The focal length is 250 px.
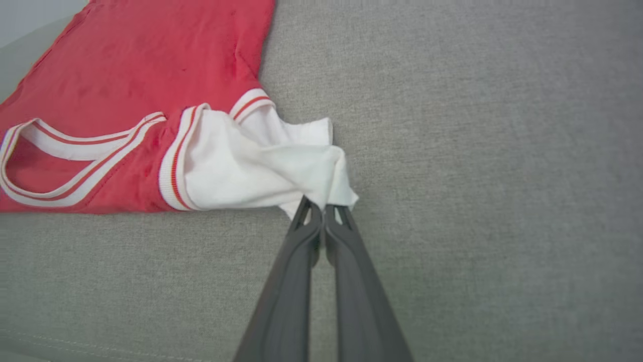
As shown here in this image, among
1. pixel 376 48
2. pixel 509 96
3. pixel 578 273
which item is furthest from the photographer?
pixel 376 48

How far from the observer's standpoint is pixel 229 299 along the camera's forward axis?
0.142 metres

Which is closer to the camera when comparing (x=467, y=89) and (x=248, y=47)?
(x=467, y=89)

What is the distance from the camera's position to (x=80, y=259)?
6.54 inches

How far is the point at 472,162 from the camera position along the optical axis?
0.140 metres

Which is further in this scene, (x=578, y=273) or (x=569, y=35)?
(x=569, y=35)

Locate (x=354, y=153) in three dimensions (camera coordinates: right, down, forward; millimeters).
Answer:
(21, -16, 153)

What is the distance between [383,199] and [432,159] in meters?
0.038

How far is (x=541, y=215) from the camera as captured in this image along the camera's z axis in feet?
0.411

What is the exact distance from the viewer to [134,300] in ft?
0.498

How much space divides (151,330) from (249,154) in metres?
0.127

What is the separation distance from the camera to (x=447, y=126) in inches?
5.88

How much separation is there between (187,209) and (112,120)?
13.1 cm

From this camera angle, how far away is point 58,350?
0.152 m

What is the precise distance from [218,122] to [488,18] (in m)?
0.207

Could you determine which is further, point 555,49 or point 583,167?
point 555,49

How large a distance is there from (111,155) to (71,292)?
10.0 centimetres

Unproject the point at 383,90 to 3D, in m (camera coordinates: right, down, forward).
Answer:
(0.042, -0.060, 0.165)

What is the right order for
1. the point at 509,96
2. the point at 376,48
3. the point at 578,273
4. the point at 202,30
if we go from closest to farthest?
the point at 578,273 < the point at 509,96 < the point at 376,48 < the point at 202,30

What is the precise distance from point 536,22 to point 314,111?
17.5 centimetres

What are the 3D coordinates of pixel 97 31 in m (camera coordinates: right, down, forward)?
(-0.264, -0.175, 0.274)

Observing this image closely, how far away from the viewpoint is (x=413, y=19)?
0.611ft

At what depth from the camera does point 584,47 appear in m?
0.154
